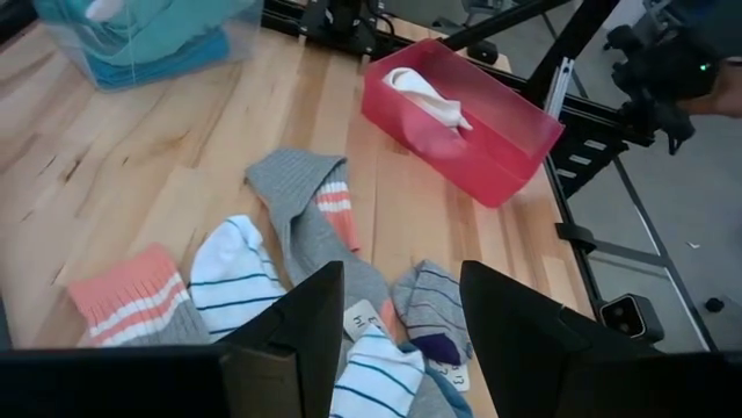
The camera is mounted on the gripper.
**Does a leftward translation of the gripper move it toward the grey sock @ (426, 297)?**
No

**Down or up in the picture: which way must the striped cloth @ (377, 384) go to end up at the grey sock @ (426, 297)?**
Up

